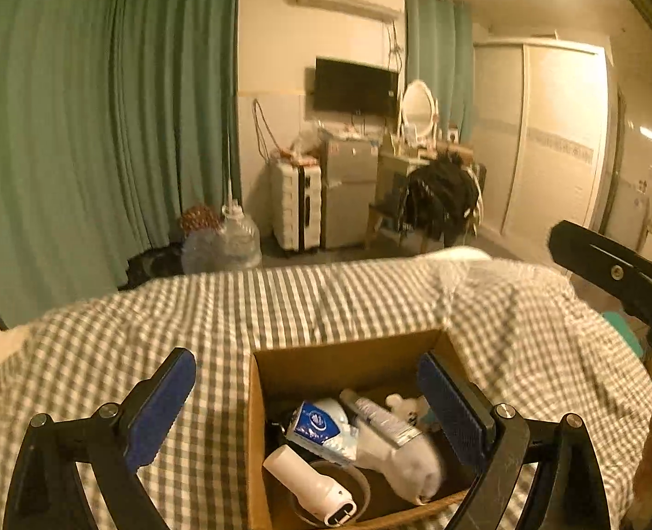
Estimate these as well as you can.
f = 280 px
What's the distance from my viewpoint to the open cardboard box @ 267,363 (mm)?
Maybe 280 millimeters.
How far is the small white bear toy @ 402,406 to the small fridge @ 348,187 (mm)?
Roughly 1769 millimeters.
Depth of pixel 428,297 from the viewer (mm)?
Maybe 462 millimeters.
How far away from the viewer does the white cap @ 409,464 sit (mm)?
214 millimeters.
